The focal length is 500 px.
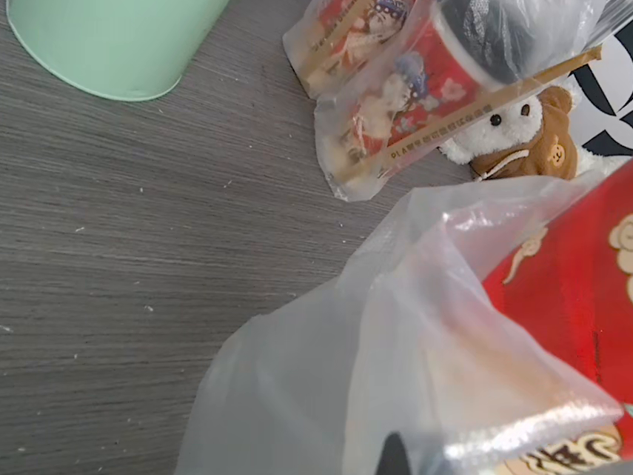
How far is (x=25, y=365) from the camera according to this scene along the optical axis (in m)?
0.250

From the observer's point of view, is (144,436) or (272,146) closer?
(144,436)

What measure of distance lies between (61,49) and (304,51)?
0.182 m

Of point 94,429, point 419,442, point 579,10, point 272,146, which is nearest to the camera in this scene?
point 419,442

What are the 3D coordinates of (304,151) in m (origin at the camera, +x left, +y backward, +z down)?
(0.006, -0.426, -0.070)

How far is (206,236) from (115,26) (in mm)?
124

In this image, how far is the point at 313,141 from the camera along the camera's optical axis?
438 millimetres

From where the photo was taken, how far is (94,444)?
9.87 inches

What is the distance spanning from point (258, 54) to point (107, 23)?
0.178 metres

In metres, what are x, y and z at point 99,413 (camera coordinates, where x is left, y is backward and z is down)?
(0.094, -0.257, 0.073)

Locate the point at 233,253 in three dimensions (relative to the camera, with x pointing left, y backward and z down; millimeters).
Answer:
(50, -340, 7)

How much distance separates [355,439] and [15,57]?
1.006 feet

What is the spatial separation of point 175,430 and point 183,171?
0.149 metres

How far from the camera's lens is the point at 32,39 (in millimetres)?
302

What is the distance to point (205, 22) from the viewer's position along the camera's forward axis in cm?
31.8

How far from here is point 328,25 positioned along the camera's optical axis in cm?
39.5

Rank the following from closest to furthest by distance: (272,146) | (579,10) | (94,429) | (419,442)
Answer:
(419,442) < (94,429) < (579,10) < (272,146)

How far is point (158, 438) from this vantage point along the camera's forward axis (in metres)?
0.267

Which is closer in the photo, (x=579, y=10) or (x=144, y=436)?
(x=144, y=436)

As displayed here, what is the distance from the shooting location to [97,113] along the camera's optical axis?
1.069 ft

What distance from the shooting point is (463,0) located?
0.975 ft

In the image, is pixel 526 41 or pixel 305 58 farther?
pixel 305 58

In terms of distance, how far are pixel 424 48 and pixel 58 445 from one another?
11.01 inches
